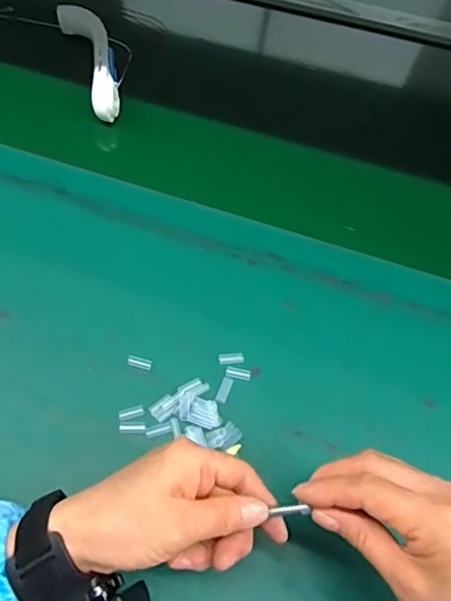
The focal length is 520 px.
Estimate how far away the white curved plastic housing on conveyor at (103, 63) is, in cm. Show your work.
Edge pixels: (67, 4), (114, 122)
Actual size ≈ 15.5 cm
Size in the image = √((114 − 67)² + (122 − 4)²) = 127 px
Distance = focal length × actual size ÷ size in the image = 520 × 15.5 ÷ 127 = 63.5 cm
